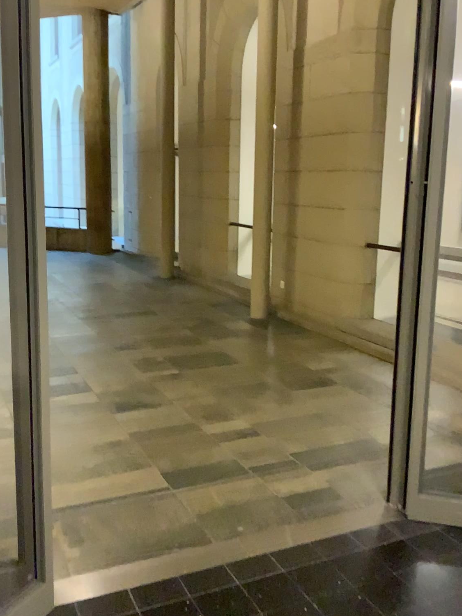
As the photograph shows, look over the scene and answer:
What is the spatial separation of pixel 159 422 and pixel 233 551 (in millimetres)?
1531

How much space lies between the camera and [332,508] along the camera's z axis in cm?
320

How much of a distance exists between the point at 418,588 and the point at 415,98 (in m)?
2.03

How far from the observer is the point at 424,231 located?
2.85 m

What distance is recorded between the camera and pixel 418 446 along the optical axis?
120 inches

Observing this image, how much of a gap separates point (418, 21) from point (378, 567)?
2.32 metres

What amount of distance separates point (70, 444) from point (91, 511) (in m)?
0.84

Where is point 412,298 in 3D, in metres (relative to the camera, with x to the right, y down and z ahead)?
(0.84, -0.04, 3.01)

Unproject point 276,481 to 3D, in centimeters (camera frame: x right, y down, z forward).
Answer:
(24, 91, 347)

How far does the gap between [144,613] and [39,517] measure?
51 cm

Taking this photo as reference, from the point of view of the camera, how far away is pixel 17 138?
207 centimetres

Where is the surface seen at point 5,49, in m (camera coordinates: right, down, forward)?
(-0.71, -0.81, 2.06)

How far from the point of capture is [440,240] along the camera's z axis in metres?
2.83

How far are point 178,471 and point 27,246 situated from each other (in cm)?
181

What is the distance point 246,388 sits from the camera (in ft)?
16.1

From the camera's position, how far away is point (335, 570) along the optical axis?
2.69 metres

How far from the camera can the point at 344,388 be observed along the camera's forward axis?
16.3ft

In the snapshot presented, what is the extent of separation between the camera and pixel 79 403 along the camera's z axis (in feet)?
14.9
